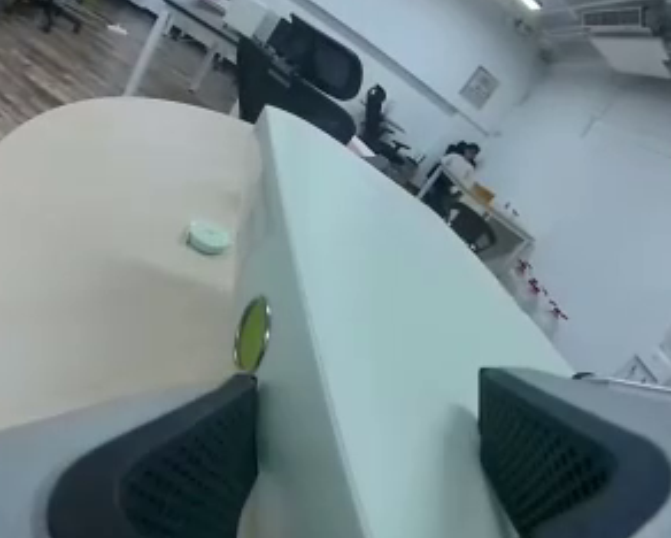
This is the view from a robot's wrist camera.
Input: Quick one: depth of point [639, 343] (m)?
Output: 1.941 meters
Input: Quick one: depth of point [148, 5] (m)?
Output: 3.874 meters
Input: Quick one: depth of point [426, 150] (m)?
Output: 5.026 meters
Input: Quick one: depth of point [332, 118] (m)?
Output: 0.946 meters
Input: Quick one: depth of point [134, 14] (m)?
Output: 3.669 meters
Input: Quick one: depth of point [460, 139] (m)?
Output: 4.908 meters
